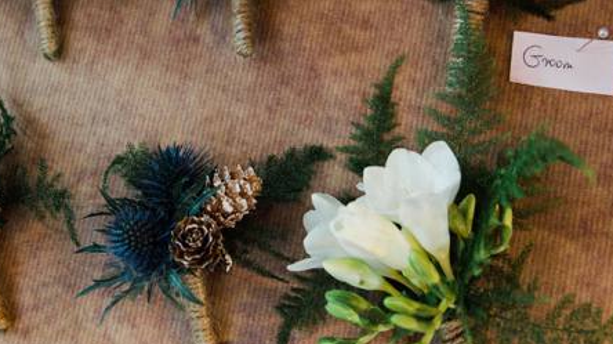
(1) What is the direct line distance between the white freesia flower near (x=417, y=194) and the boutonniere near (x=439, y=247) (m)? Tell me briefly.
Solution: Around 0.03 m.
